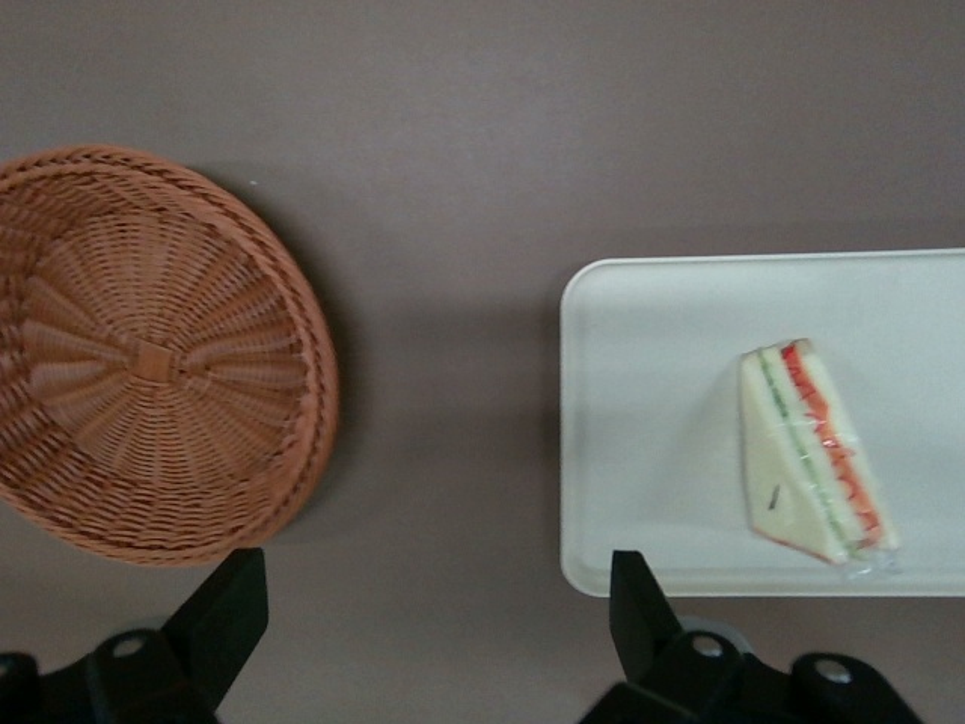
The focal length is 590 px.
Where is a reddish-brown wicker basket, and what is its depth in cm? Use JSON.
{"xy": [145, 355], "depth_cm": 43.4}
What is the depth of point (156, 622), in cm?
51.2
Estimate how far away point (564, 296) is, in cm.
40.6
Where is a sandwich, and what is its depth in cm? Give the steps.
Position in the image: (810, 453)
Endpoints: (753, 351), (837, 564)
Span in the image = √((837 − 753)² + (564 − 351)²) = 229 px
True span ≈ 14.8 cm
Depth = focal length × true span / span in the image = 590 × 14.8 / 229 = 38.1 cm
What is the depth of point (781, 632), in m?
0.48
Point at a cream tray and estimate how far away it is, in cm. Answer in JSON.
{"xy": [649, 377], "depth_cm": 42.7}
